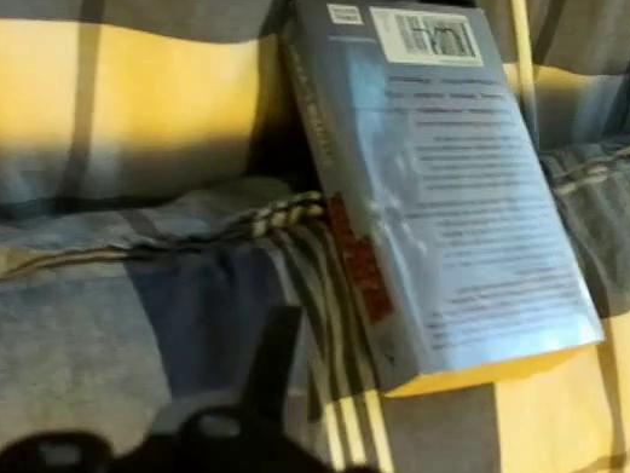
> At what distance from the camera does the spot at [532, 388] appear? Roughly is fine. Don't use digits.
four hundred two millimetres
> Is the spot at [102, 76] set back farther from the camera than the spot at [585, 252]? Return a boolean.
false
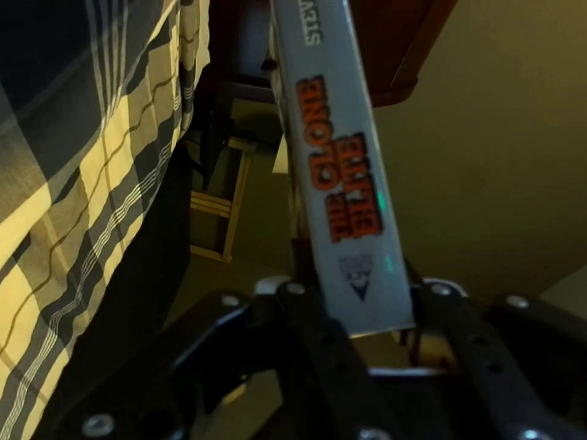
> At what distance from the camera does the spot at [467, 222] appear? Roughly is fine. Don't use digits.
two thousand two hundred fifty-seven millimetres
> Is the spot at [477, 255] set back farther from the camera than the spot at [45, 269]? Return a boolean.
true
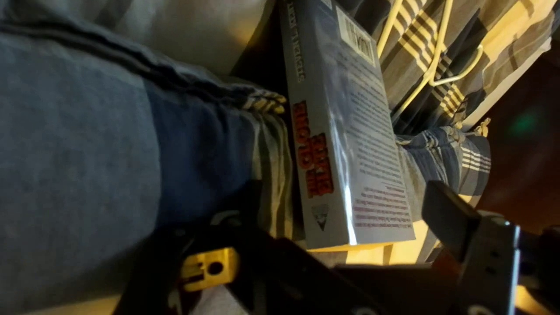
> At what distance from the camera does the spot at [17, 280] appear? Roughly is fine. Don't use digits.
seventy-eight millimetres
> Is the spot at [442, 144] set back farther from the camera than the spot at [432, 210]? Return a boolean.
true
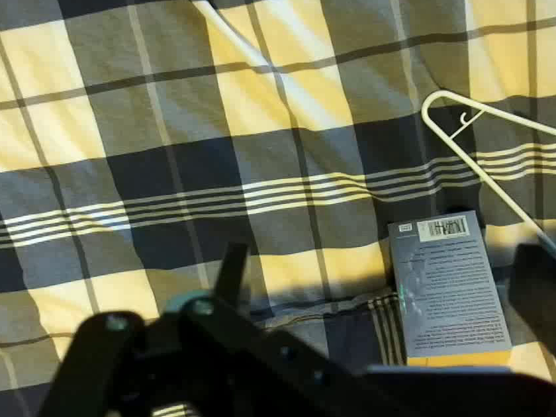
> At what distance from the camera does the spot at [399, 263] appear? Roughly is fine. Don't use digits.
five hundred seventy-two millimetres
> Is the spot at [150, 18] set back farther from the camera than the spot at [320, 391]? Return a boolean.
true
